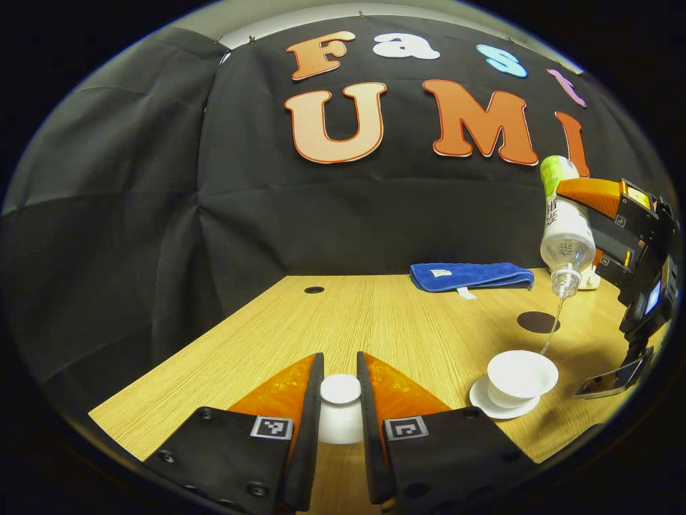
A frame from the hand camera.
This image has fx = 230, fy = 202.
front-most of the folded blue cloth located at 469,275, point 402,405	Point 402,405
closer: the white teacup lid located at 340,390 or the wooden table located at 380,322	The white teacup lid
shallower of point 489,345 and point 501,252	Point 489,345
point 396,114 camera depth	53.8 cm
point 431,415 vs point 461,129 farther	Point 461,129
